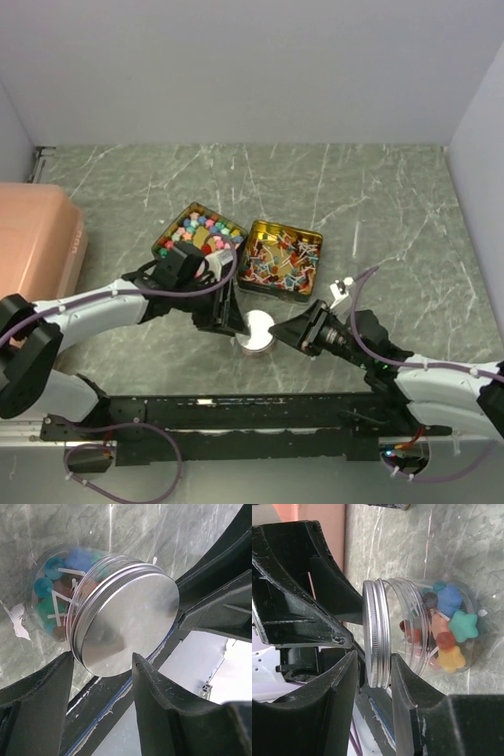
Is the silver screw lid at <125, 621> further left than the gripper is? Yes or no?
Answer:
no
